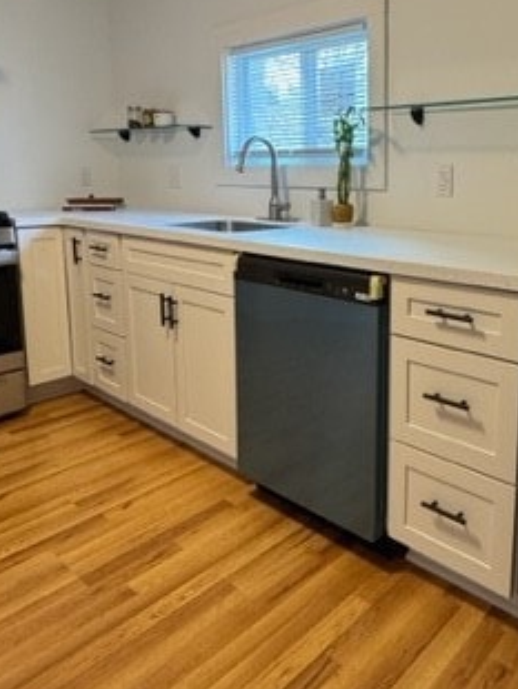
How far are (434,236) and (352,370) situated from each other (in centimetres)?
65

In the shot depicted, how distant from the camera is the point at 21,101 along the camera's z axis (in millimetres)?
3445

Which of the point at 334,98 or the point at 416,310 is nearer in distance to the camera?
the point at 416,310

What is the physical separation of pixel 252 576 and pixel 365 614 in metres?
0.36

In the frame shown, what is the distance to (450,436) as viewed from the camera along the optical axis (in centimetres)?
152

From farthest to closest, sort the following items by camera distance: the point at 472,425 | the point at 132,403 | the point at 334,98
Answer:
the point at 132,403, the point at 334,98, the point at 472,425

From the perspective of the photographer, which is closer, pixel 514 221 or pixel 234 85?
pixel 514 221

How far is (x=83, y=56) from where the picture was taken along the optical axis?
141 inches

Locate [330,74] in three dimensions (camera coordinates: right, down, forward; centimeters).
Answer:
(31, -118, 237)

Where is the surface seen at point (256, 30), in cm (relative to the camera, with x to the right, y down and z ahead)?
(-1, -148, 260)

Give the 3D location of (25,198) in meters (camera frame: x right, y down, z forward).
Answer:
(-1.33, -0.89, 3.61)

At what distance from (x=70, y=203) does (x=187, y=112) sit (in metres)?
0.87

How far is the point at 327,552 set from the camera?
194 cm

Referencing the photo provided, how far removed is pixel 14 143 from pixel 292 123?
175cm

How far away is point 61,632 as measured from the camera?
175 cm

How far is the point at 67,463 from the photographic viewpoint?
104 inches

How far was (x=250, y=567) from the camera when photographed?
191 centimetres

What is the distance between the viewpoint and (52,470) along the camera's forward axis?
8.48 ft

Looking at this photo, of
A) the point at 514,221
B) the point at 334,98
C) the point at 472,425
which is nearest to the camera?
the point at 472,425

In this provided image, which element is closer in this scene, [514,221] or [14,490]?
[514,221]

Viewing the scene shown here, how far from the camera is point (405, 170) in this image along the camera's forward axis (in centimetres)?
215

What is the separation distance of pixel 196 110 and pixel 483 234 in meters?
1.86

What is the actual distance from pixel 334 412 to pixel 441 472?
0.37 metres
